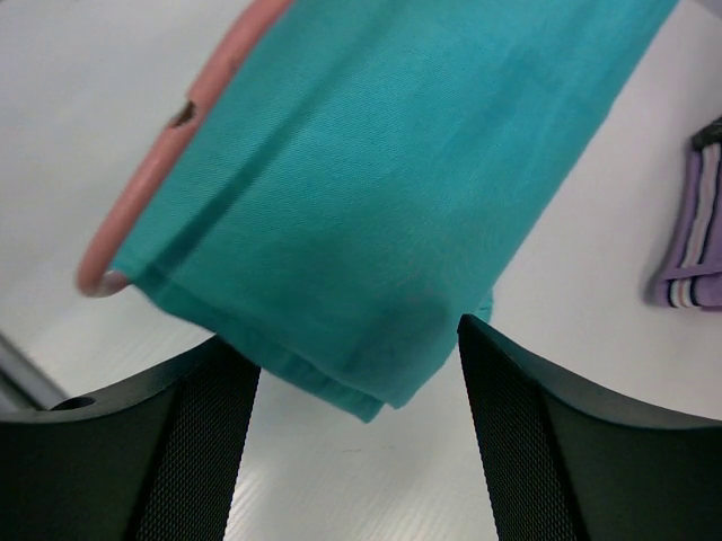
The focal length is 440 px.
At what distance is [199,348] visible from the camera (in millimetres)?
118

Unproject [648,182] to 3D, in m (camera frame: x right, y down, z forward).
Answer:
(0.256, -0.084, 0.397)

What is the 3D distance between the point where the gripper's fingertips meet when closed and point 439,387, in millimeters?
165

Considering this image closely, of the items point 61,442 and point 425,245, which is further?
point 425,245

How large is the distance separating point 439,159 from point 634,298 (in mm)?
308

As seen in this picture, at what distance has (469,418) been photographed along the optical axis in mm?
292

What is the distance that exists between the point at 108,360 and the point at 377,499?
184 millimetres

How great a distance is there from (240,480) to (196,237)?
0.695 ft

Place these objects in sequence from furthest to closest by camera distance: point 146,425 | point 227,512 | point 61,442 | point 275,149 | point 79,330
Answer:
point 79,330
point 227,512
point 275,149
point 146,425
point 61,442

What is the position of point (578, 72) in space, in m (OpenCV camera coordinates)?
(0.069, -0.065, 0.142)

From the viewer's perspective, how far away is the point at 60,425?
2.41 inches

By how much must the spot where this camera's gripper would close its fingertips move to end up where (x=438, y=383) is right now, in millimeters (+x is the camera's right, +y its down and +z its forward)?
(50, 57, 146)

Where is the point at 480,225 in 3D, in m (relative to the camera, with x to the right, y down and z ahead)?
(0.035, -0.015, 0.134)

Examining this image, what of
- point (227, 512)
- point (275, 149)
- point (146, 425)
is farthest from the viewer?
point (227, 512)

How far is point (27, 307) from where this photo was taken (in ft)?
0.884

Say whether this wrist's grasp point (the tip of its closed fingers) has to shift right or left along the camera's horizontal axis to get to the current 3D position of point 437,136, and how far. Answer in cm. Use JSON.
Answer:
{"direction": "right", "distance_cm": 2.0}

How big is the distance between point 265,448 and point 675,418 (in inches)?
9.32

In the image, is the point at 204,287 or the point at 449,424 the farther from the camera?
the point at 449,424

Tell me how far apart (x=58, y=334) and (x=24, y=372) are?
0.027 meters

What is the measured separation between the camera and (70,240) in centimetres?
28.8

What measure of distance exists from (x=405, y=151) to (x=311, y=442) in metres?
0.212

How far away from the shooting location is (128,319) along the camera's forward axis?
0.908 ft

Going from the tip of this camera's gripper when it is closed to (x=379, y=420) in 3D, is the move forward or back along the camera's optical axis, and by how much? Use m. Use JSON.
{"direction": "forward", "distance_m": 0.133}

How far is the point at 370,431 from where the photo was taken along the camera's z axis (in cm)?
27.9

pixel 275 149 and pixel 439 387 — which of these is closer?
pixel 275 149

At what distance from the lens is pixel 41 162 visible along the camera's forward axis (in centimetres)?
30.3

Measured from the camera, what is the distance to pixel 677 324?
35.0 centimetres
